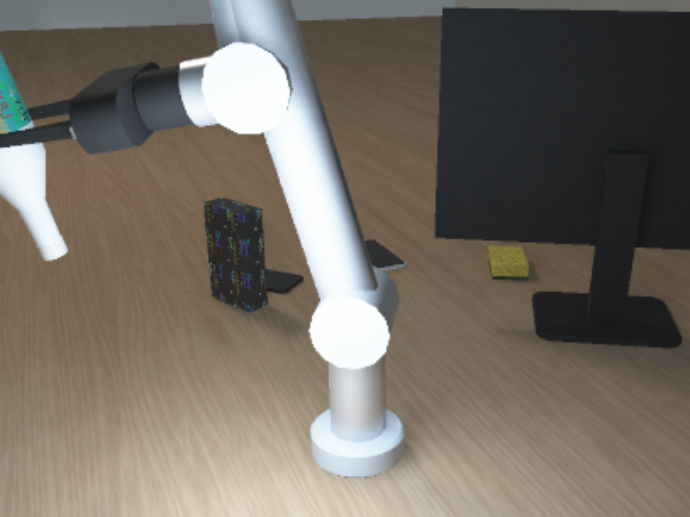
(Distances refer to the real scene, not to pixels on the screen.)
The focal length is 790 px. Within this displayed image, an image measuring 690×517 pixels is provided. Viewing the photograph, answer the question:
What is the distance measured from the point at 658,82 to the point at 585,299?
0.38 meters

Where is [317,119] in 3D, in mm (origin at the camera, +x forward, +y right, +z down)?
(784, -26, -135)

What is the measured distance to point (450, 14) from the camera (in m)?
1.12

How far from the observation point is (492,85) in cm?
114.3

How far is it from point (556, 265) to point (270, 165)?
93.2 centimetres

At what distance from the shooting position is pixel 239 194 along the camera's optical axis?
1903 mm

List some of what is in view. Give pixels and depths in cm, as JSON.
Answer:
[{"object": "monitor", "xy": [633, 143], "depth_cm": 113.9}, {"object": "box", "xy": [236, 253], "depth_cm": 127.6}, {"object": "sponge", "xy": [507, 263], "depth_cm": 140.7}]

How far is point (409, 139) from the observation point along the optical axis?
94.23 inches

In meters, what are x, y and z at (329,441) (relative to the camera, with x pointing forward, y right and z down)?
(0.900, -0.017, 0.210)

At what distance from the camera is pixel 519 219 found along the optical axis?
3.968 ft

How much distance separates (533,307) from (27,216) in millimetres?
774

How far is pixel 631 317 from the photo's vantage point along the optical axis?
1237 millimetres

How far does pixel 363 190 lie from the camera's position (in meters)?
1.92

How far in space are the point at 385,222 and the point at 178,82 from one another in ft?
3.11

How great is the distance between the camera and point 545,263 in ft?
4.85
